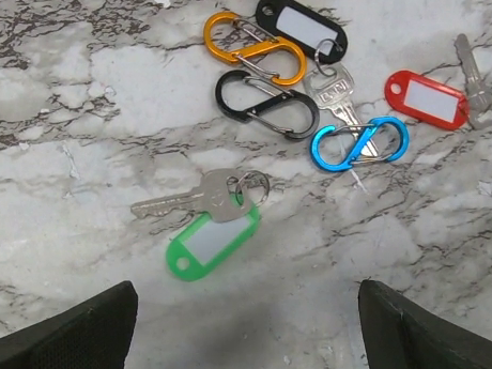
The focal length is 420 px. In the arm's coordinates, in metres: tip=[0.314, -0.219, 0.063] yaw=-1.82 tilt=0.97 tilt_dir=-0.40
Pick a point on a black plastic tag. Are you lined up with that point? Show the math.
Black plastic tag: at (302, 25)
Where the gripper would land if it went straight down: (228, 286)
Gap right in the image ≈ 0.034 m
Gap up in the image ≈ 0.127 m
Image right, in the arm's axes = (cos(yaw), sin(yaw)) = (cos(-1.82), sin(-1.82)) = (-0.247, -0.969)
Image up, in the arm's axes = (-sin(yaw), cos(yaw)) = (0.969, -0.247)
Move = gap right * image right + gap up * image up = 0.034 * (-0.247, -0.969) + 0.127 * (0.969, -0.247) = (0.115, -0.064) m
Target = tip + move = (0.314, -0.219) + (0.115, -0.064) = (0.429, -0.283) m
Length of the move = sqrt(0.115^2 + (-0.064)^2) = 0.132 m
Lined up (within 0.02 m)? 0.132 >= 0.02, so no
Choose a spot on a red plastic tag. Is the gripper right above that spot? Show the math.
Red plastic tag: at (427, 97)
Where the gripper would land if it went straight down: (228, 286)
Gap right in the image ≈ 0.103 m
Gap up in the image ≈ 0.098 m
Image right, in the arm's axes = (cos(yaw), sin(yaw)) = (cos(-1.82), sin(-1.82)) = (-0.247, -0.969)
Image up, in the arm's axes = (-sin(yaw), cos(yaw)) = (0.969, -0.247)
Move = gap right * image right + gap up * image up = 0.103 * (-0.247, -0.969) + 0.098 * (0.969, -0.247) = (0.070, -0.124) m
Target = tip + move = (0.314, -0.219) + (0.070, -0.124) = (0.384, -0.343) m
Length of the move = sqrt(0.070^2 + (-0.124)^2) = 0.142 m
Lined up (within 0.02 m)? 0.142 >= 0.02, so no
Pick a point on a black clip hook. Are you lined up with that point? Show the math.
Black clip hook: at (265, 103)
Where the gripper would land if it went straight down: (228, 286)
Gap right in the image ≈ 0.014 m
Gap up in the image ≈ 0.085 m
Image right, in the arm's axes = (cos(yaw), sin(yaw)) = (cos(-1.82), sin(-1.82)) = (-0.247, -0.969)
Image up, in the arm's axes = (-sin(yaw), cos(yaw)) = (0.969, -0.247)
Move = gap right * image right + gap up * image up = 0.014 * (-0.247, -0.969) + 0.085 * (0.969, -0.247) = (0.079, -0.035) m
Target = tip + move = (0.314, -0.219) + (0.079, -0.035) = (0.393, -0.254) m
Length of the move = sqrt(0.079^2 + (-0.035)^2) = 0.086 m
Lined up (within 0.02 m)? 0.086 >= 0.02, so no
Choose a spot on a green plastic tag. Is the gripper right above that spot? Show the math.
Green plastic tag: at (211, 244)
Where the gripper would land if it went straight down: (228, 286)
Gap right in the image ≈ -0.009 m
Gap up in the image ≈ 0.019 m
Image right, in the arm's axes = (cos(yaw), sin(yaw)) = (cos(-1.82), sin(-1.82)) = (-0.247, -0.969)
Image up, in the arm's axes = (-sin(yaw), cos(yaw)) = (0.969, -0.247)
Move = gap right * image right + gap up * image up = -0.009 * (-0.247, -0.969) + 0.019 * (0.969, -0.247) = (0.021, 0.004) m
Target = tip + move = (0.314, -0.219) + (0.021, 0.004) = (0.335, -0.215) m
Length of the move = sqrt(0.021^2 + 0.004^2) = 0.021 m
Lined up (within 0.02 m)? 0.021 >= 0.02, so no
